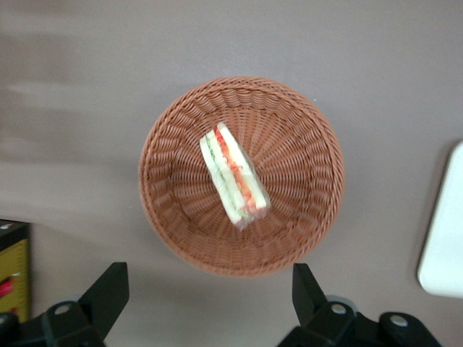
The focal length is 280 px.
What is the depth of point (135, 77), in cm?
42.8
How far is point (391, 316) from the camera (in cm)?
9.8
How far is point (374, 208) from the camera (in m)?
0.46
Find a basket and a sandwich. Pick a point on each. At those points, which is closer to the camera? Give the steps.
Basket: at (173, 238), depth ≈ 42.7 cm
Sandwich: at (233, 176), depth ≈ 35.2 cm
Depths: 35.2 < 42.7
Closer: sandwich
